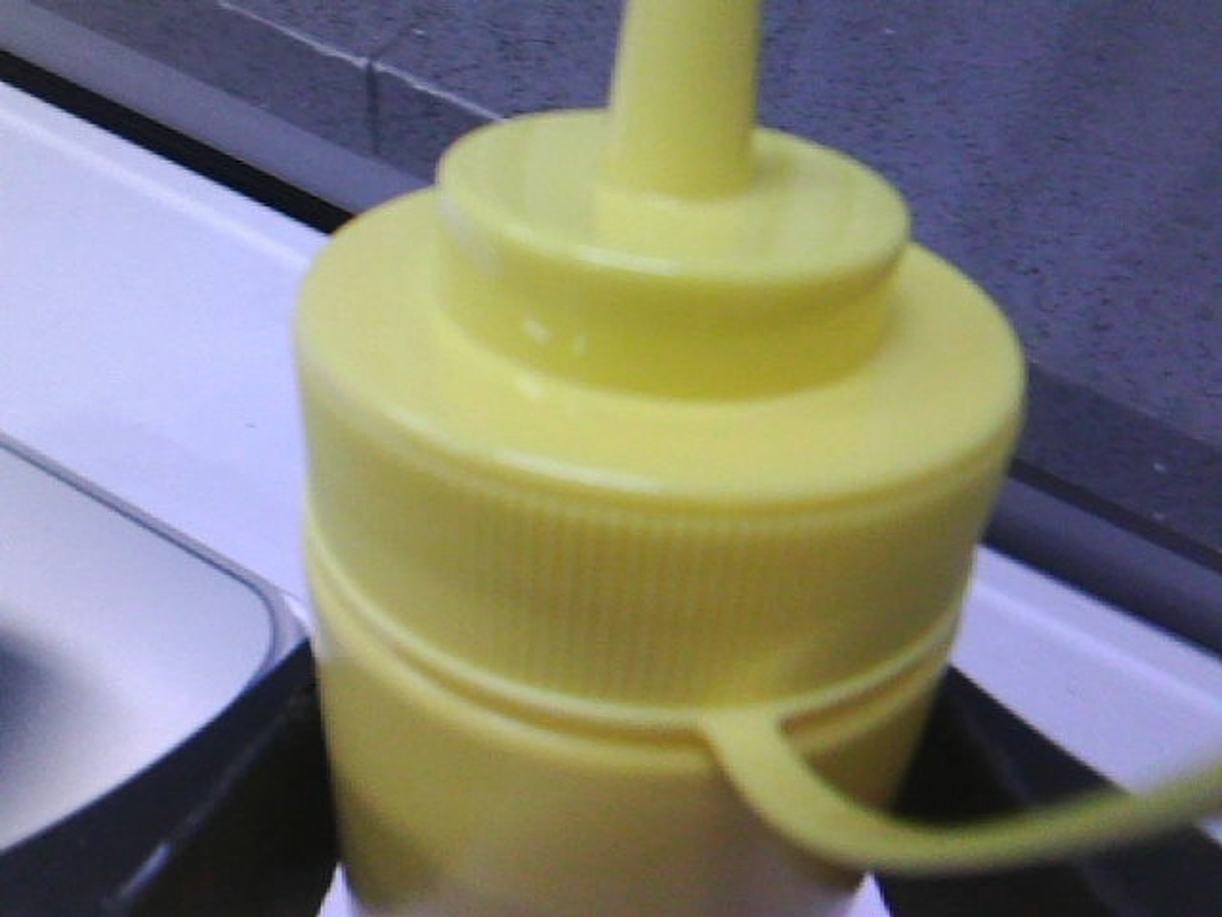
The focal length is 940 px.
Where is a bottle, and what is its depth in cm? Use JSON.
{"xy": [663, 428], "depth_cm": 6.4}
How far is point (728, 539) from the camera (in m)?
0.061
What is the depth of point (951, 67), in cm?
39.4
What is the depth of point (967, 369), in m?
0.075
